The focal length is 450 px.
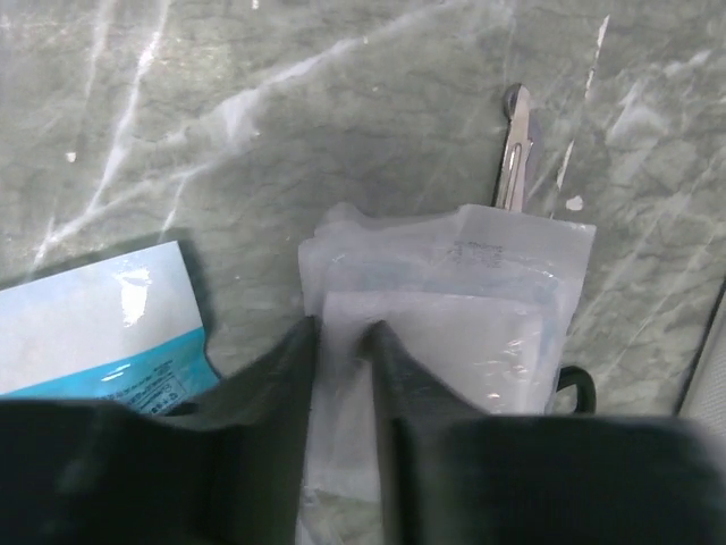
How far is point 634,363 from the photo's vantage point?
0.191 meters

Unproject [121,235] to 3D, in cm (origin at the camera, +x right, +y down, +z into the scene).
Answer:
(-7.2, -1.2, 13.2)

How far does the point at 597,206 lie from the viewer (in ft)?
0.539

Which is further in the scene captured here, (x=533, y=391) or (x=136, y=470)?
(x=533, y=391)

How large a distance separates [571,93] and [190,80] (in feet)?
0.401

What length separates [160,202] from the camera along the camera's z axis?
0.434 feet

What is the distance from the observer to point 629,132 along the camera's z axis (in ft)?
0.519

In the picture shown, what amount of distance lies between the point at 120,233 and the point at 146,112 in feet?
0.118

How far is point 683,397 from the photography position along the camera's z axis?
0.668 ft

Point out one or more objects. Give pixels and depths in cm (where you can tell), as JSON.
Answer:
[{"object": "shiny blue-and-white sachet", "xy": [102, 329], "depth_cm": 12.5}, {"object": "clear pouch", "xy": [454, 307]}]

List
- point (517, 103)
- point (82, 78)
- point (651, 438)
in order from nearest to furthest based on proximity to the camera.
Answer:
point (651, 438) < point (82, 78) < point (517, 103)

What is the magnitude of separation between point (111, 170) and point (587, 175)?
0.516ft

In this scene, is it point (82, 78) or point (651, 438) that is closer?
point (651, 438)

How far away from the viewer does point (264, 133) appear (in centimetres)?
13.3

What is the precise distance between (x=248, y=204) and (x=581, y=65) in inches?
4.69

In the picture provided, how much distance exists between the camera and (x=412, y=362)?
104 millimetres

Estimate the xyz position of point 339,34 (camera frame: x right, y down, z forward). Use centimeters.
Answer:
(-0.6, -7.0, 12.9)

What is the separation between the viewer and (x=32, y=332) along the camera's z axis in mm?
123
